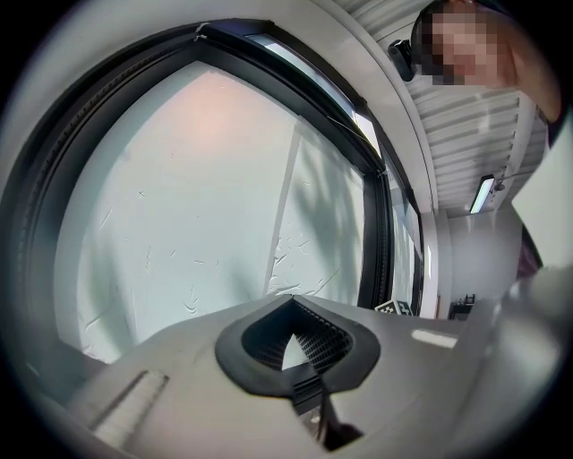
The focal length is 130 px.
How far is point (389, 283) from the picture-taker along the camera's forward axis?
39.9cm

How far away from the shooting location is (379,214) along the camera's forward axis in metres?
0.474

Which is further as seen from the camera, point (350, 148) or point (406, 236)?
point (406, 236)

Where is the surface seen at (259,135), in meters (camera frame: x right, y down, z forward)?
(-0.069, -0.222, 0.283)

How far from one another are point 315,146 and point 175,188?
0.407m

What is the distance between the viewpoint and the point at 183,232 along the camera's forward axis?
18.2 centimetres

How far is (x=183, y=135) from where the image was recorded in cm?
18.8

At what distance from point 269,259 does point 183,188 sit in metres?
0.201

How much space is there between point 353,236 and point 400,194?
152.4 centimetres

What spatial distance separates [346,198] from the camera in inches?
18.02

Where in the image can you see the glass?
[198, 207]

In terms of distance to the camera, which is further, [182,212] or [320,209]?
[320,209]

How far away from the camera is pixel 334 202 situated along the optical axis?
16.19 inches

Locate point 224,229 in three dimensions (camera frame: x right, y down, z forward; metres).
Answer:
(-0.110, 0.001, 0.221)

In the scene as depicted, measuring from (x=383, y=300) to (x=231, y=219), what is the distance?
1.730ft

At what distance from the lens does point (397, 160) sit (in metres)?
1.169

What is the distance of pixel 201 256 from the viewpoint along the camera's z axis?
0.193 metres

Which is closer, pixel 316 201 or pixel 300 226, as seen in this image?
pixel 300 226
